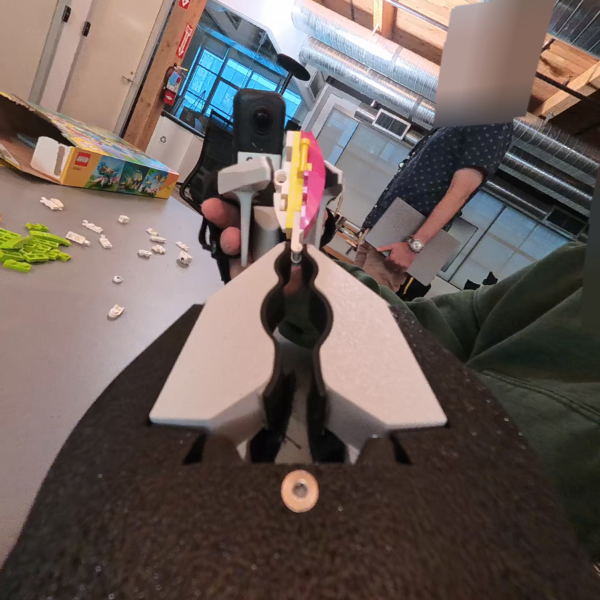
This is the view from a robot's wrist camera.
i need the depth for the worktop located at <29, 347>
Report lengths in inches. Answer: 7.6 in
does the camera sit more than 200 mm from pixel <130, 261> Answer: yes
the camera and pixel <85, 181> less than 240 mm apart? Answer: no
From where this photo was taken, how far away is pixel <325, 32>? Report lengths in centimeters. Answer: 396.2 cm
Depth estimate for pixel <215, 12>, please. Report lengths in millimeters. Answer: 4347 mm
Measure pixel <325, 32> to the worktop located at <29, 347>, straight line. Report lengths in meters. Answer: 5.328 m
